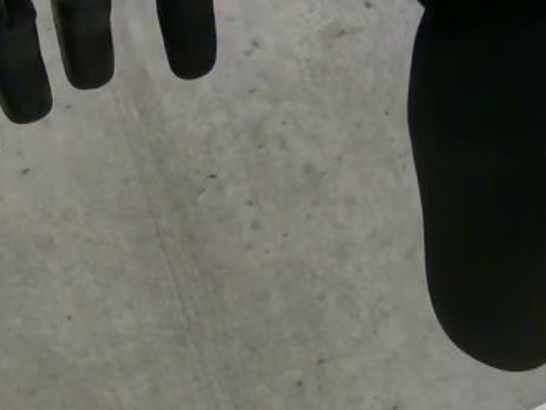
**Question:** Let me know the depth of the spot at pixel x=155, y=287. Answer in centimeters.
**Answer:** 68.6

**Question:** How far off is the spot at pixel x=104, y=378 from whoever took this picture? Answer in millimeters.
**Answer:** 643

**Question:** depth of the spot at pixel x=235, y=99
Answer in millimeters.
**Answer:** 772

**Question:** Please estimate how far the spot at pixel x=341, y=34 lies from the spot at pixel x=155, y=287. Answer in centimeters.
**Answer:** 42.0

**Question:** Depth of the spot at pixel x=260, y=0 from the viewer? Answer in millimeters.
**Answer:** 812

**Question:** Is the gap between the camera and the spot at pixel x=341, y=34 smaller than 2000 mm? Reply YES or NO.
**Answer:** YES

